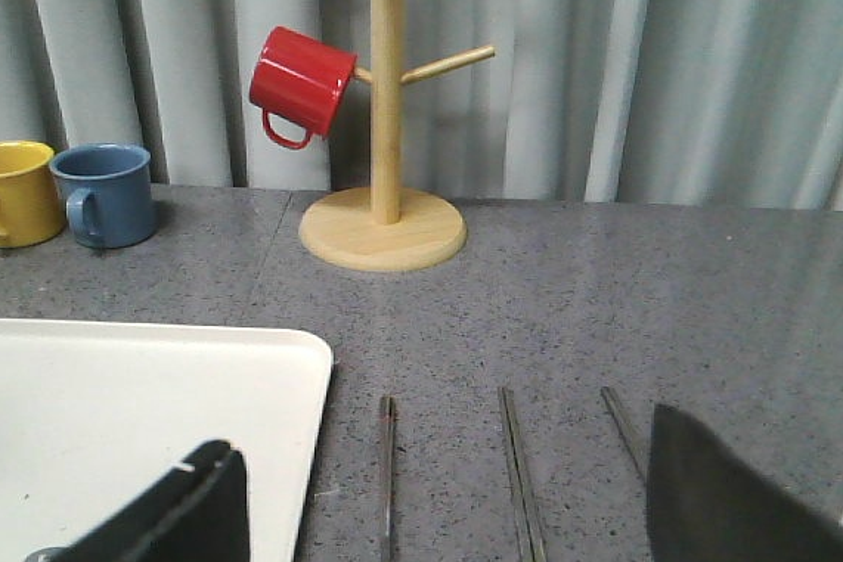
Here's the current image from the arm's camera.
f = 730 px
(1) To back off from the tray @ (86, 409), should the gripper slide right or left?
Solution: right
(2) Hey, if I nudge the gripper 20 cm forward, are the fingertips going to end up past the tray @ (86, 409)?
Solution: No
